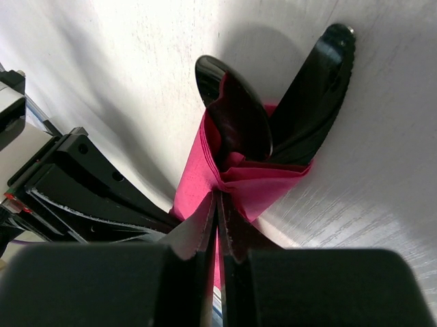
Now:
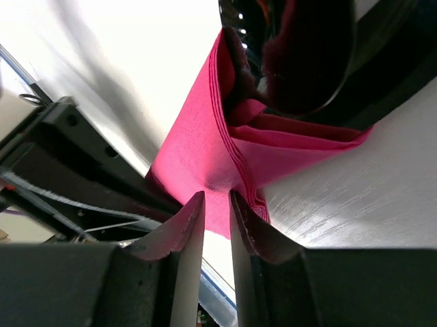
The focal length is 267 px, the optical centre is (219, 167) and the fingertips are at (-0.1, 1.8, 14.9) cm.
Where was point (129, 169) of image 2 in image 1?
[134, 191]
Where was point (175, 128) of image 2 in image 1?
[183, 176]
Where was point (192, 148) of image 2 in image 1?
[198, 189]
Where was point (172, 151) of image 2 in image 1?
[184, 192]
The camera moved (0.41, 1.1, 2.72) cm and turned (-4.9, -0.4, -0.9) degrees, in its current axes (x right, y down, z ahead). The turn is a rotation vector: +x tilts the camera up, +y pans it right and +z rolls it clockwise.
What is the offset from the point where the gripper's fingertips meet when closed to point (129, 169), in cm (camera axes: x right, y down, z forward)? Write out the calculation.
Match in image 1: (134, 191)
Lens distortion: small
Corrected for the turn = (134, 191) rotated by (4.9, 0.4, 0.9) degrees = (136, 167)
Parallax in x = 136 − 129 = 7 px, too small to triangulate
Estimated depth ≈ 19.4 cm
Right of the camera = (x − centre x) × depth / focal length = (129 − 219) × 19.4 / 267 = -6.5 cm
Down from the camera = (y − centre y) × depth / focal length = (169 − 167) × 19.4 / 267 = 0.1 cm
From the fingertips = (right, down, depth) − fingertips = (-6.5, 0.1, 19.4) − (-0.1, 1.8, 14.9) = (-6.4, -1.7, 4.5) cm
If I closed now, would that point be between the fingertips? no
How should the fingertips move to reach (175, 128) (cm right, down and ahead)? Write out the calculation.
Match in image 1: (183, 176)
Lens distortion: small
Corrected for the turn = (183, 176) rotated by (4.9, 0.4, 0.9) degrees = (185, 153)
Parallax in y = 153 − 128 = 25 px
Pixels from centre = 153 − 167 = -14 px
Depth = (focal length × move down − pixels from centre × move ahead) / parallax = (267 × 1.1 − (-14) × 2.72) / 25 = (293.7 − (-38.08)) / 25 = 331.78 / 25 = 13.3 cm
Right of the camera = (x − centre x) × depth / focal length = (175 − 219) × 13.3 / 267 = -2.2 cm
Down from the camera = (y − centre y) × depth / focal length = (128 − 167) × 13.3 / 267 = -1.9 cm
From the fingertips = (right, down, depth) − fingertips = (-2.2, -1.9, 13.3) − (-0.1, 1.8, 14.9) = (-2.1, -3.7, -1.6) cm
If I closed now, would that point be between the fingertips? no
